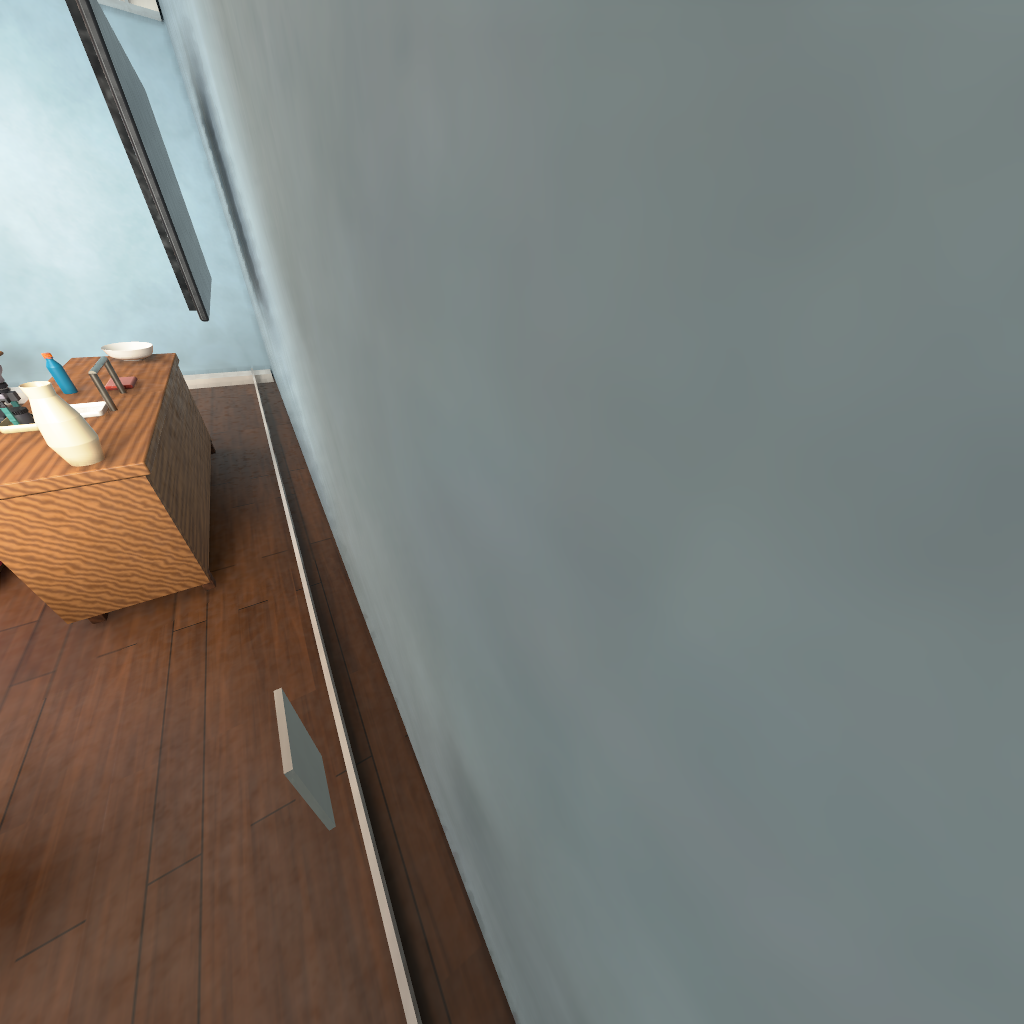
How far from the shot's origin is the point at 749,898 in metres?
0.124

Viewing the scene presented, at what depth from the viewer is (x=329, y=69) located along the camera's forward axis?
24.2 cm

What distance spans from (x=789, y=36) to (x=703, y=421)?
6.6 cm

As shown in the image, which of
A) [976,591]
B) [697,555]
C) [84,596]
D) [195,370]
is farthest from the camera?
[195,370]

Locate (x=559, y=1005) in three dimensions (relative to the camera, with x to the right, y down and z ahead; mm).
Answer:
(56, 585, 427)

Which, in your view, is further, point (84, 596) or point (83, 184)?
point (83, 184)

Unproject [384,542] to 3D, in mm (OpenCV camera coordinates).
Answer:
(-212, 51, 599)

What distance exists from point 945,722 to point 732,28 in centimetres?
13.8

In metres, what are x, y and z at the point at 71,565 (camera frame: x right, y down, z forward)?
(-1.854, 0.225, 1.517)

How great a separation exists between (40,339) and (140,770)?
4.765 m

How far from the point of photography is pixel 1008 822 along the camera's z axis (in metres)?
0.066

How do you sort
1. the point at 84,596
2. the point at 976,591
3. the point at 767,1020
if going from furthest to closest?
the point at 84,596
the point at 767,1020
the point at 976,591

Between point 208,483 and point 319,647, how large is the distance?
1737 millimetres

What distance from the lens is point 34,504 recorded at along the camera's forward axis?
1.357 metres

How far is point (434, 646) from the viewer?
478mm

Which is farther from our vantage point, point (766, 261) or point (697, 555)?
point (697, 555)

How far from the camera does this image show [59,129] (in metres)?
3.004

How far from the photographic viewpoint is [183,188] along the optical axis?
3.509m

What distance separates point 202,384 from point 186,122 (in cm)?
235.7

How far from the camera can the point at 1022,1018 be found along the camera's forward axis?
0.234 ft

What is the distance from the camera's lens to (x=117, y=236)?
3449mm

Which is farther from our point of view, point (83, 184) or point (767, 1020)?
point (83, 184)

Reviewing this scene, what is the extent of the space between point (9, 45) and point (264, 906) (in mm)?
5833
